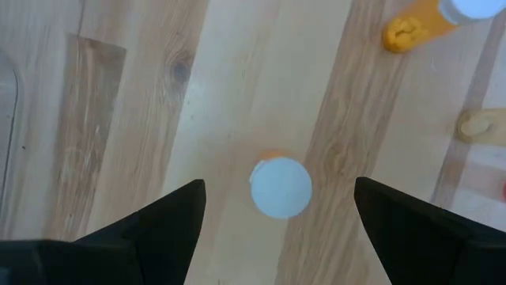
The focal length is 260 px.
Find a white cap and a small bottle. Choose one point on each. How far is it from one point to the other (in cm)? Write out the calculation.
White cap: at (280, 179), depth ≈ 10.9 cm
Small bottle: at (431, 18), depth ≈ 12.1 cm
Difference across the image ≈ 10.5 cm
Depth difference = 12.1 - 10.9 = 1.2 cm
Distance = √(difference across the image² + depth difference²) = √(10.5² + 1.2²) = 10.6 cm
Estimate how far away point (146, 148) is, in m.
0.172
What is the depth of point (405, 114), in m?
0.170
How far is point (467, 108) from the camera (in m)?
0.169
